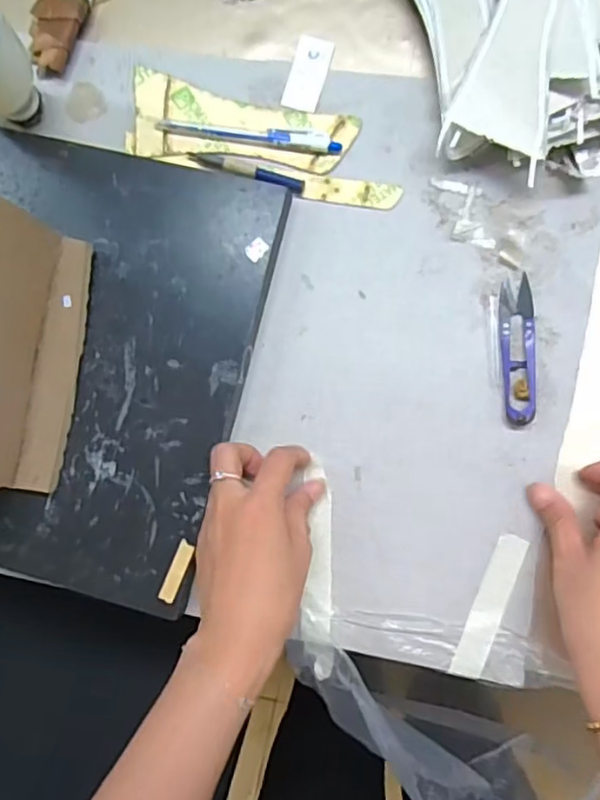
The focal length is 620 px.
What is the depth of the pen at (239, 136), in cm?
45.1
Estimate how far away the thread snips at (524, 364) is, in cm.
42.2
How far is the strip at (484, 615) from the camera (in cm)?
41.8
